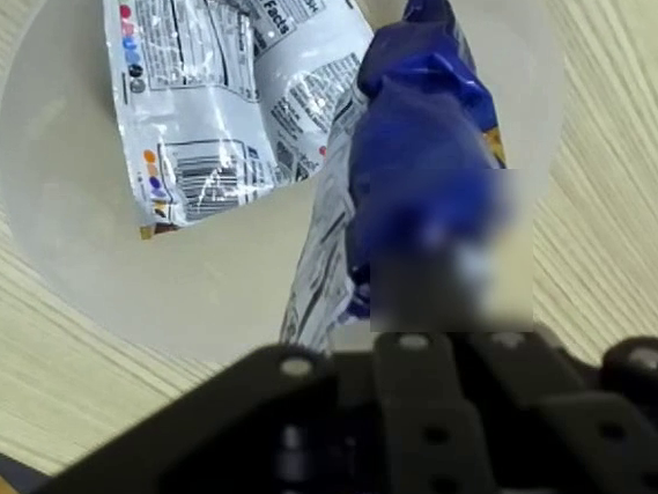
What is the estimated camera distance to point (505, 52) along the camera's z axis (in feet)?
1.087

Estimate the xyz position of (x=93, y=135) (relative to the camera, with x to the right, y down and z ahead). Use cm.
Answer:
(-9.2, -4.3, 32.4)

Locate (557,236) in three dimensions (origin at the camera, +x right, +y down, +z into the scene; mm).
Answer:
(122, -6, 468)

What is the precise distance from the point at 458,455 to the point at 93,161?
0.857 feet

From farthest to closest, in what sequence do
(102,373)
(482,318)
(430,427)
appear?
(102,373) > (482,318) > (430,427)

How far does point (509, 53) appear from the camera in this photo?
0.330m

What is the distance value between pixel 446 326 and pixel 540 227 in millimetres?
336

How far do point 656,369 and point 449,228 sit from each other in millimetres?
46

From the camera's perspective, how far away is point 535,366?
0.411ft

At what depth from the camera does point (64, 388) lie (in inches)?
18.32

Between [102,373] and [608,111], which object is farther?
[102,373]

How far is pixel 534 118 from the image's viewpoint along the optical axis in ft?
1.137

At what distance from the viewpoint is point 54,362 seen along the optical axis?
452 mm

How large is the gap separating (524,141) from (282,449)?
0.263 m

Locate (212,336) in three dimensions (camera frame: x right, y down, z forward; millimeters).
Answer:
(-54, 41, 384)

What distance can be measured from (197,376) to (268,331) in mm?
92

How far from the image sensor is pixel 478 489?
0.302ft

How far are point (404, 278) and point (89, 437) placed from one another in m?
0.386

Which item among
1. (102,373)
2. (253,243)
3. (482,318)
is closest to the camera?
(482,318)

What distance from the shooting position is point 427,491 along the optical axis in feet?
0.301

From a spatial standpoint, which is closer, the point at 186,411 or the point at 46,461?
the point at 186,411

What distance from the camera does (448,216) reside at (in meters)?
0.157

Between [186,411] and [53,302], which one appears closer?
[186,411]
